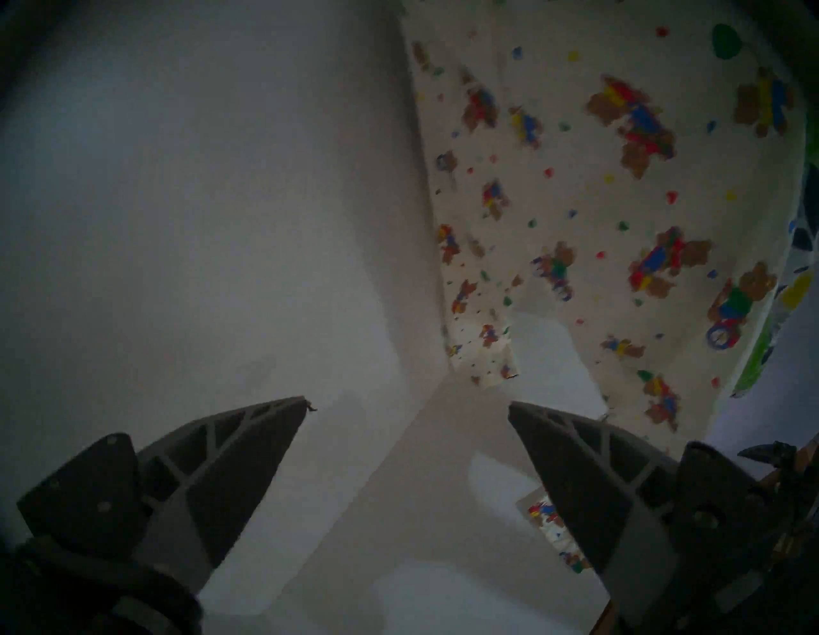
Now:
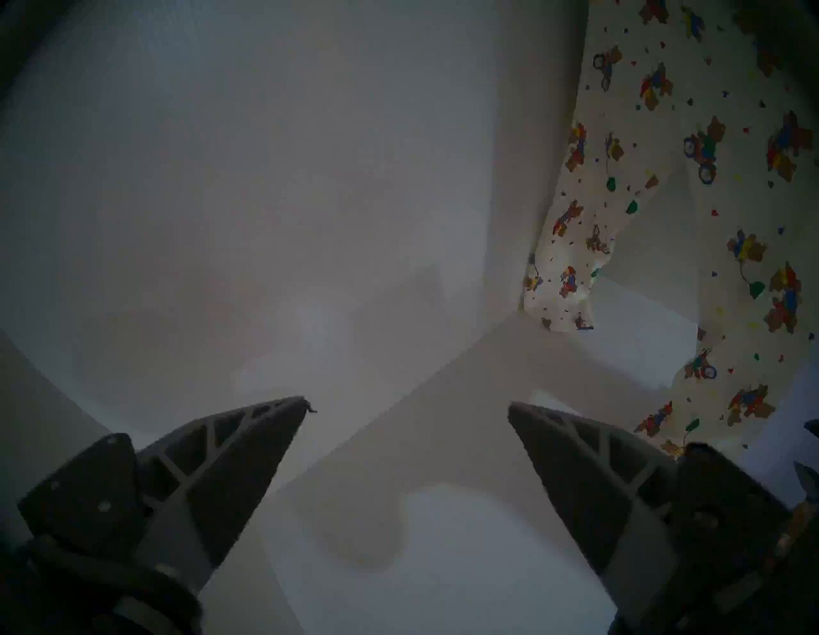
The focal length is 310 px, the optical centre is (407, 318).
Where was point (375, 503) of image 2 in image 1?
[358, 593]
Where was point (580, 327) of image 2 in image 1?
[507, 377]
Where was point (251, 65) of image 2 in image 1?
[108, 349]
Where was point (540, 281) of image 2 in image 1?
[460, 346]
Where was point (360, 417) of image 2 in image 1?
[327, 521]
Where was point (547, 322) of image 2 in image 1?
[476, 379]
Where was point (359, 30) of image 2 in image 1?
[186, 268]
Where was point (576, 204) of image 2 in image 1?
[468, 282]
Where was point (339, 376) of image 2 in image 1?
[293, 504]
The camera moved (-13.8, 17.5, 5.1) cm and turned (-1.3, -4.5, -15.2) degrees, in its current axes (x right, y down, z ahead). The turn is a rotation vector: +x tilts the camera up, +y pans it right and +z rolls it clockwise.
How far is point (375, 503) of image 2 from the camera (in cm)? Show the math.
In image 1: (358, 593)
Lens distortion: too large to triangulate
Depth ≈ 50.8 cm
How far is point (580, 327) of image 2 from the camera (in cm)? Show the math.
In image 1: (507, 377)
Lens distortion: small
With the camera's turn undone = (507, 377) rotated by (1.3, 4.5, 15.2) degrees = (515, 399)
Shift in y = 399 - 327 = 72 px
Pixels from centre = 399 - 318 = 81 px
Depth = (focal length × move down - pixels from centre × move ahead) / shift = (310 × 17.5 - 81 × 5.1) / 72 = (5425 - 413.1) / 72 = 5011.9 / 72 = 69.6 cm
